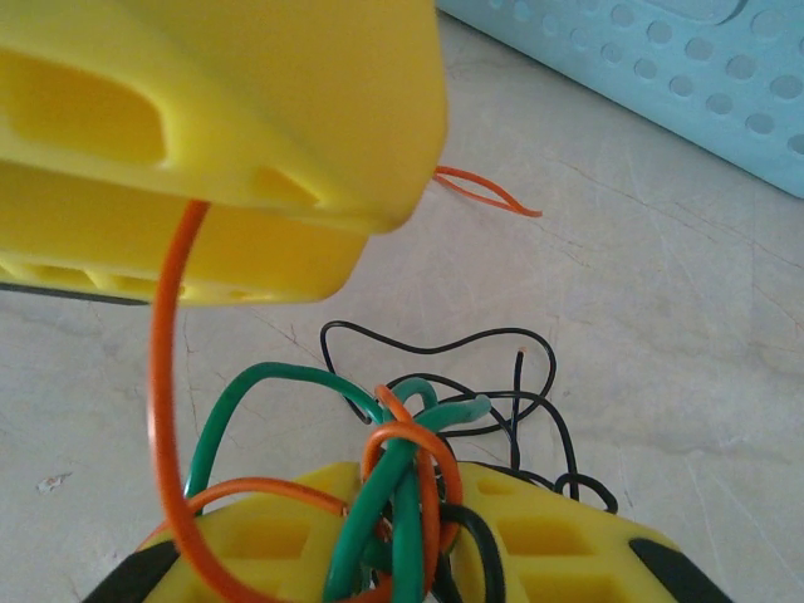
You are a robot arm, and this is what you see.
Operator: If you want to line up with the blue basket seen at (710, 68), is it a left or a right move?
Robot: Right
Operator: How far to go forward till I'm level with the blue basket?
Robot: Approx. 115mm
